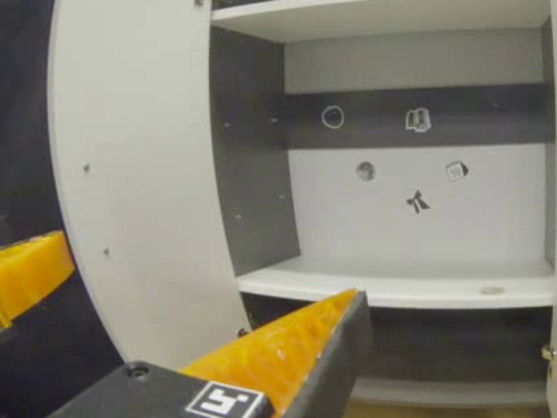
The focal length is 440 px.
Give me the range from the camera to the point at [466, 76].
701 millimeters
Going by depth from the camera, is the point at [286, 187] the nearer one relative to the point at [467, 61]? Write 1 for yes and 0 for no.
0
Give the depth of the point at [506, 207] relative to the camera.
740 millimeters
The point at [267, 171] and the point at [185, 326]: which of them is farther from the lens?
the point at [267, 171]
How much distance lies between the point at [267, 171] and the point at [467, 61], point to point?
451 millimeters
